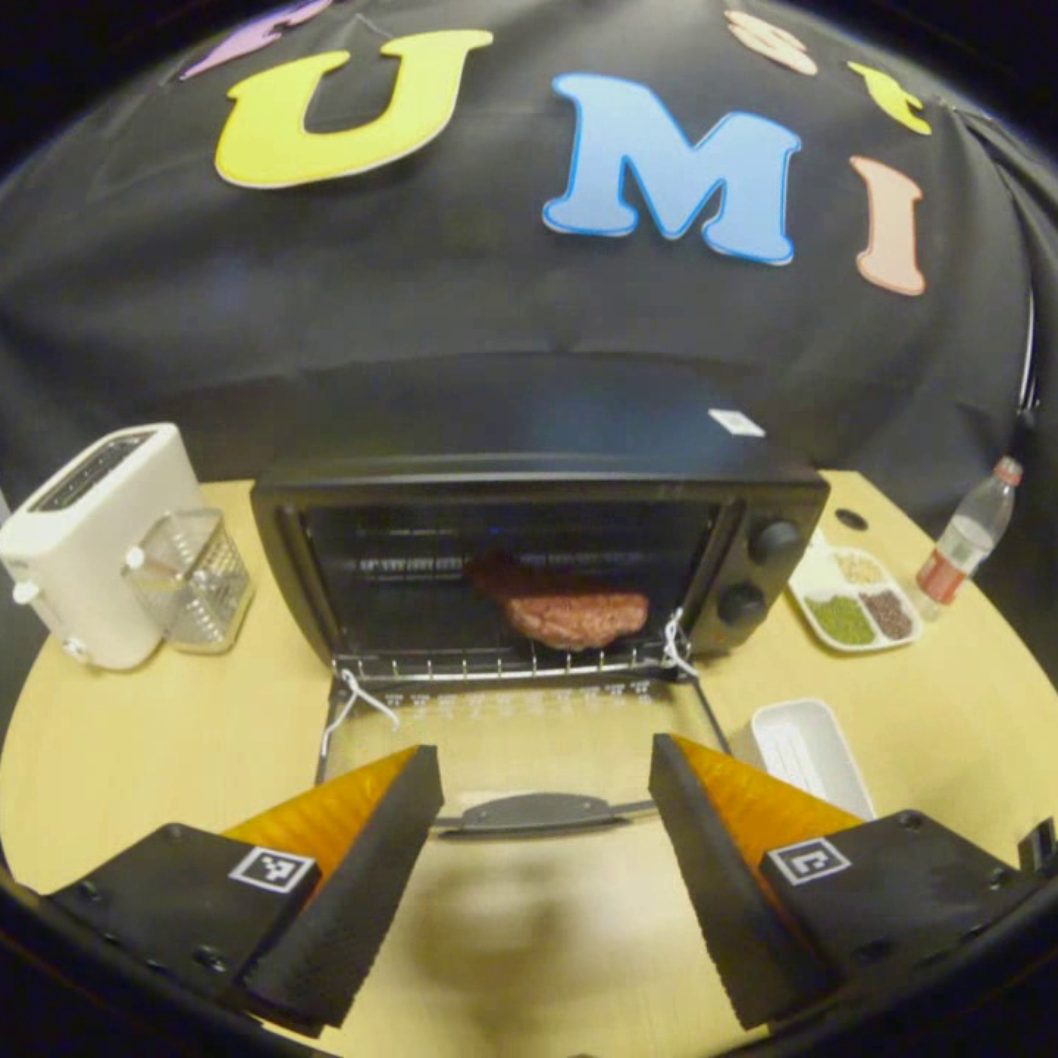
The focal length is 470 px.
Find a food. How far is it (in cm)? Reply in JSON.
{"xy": [567, 612], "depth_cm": 29.8}
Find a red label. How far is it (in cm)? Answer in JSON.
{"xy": [933, 570], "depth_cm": 37.5}
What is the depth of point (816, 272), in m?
0.475
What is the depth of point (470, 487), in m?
0.232
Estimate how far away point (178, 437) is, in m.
0.370
